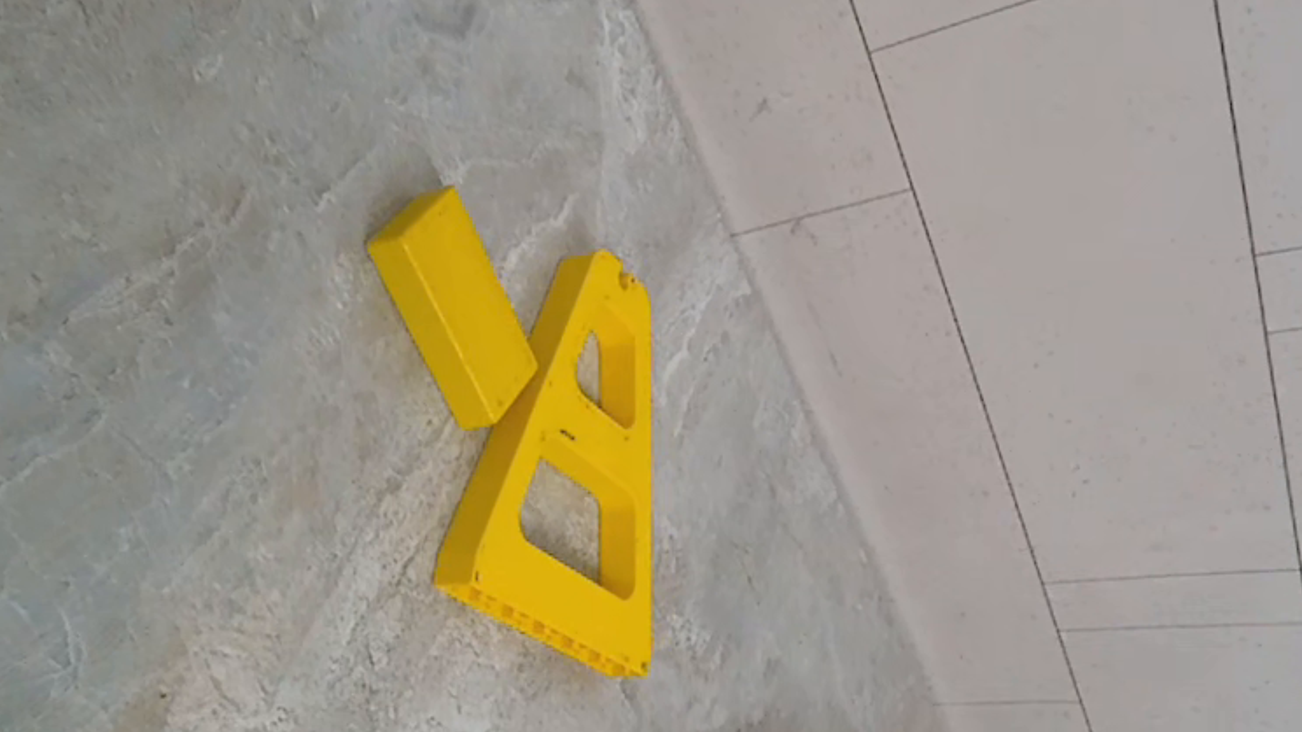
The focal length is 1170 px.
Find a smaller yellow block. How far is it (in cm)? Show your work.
Pixel: (436, 270)
Endpoints: (406, 208), (506, 409)
Span in pixels = √((506 - 406)² + (409 - 208)²) = 225 px
Real span ≈ 6.1 cm
Distance from the camera = focal length · real span / span in pixels = 1170 · 6.1 / 225 = 31.7 cm
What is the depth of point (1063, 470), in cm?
56.6
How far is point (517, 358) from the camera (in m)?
0.353
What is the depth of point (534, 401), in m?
0.357
